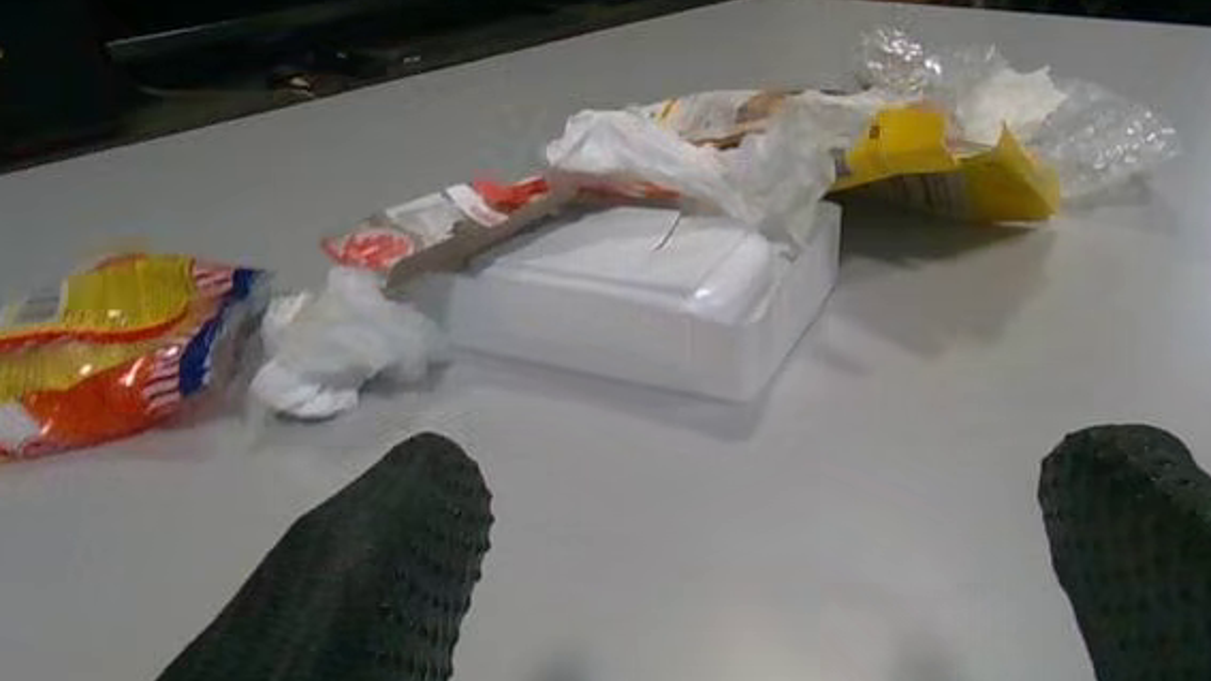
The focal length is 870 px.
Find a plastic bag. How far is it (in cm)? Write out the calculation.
Position in the image: (338, 338)
Opposite edges: (254, 376), (414, 308)
Span in pixels = √((414 − 254)² + (376 − 308)²) = 174 px
Real span ≈ 5.5 cm
Depth = focal length × real span ÷ span in pixels = 870 × 5.5 ÷ 174 = 27.5 cm
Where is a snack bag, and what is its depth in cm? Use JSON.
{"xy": [107, 353], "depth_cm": 29.8}
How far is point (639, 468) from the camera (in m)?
0.254
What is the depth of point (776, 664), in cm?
19.2
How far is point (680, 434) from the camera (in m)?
0.267
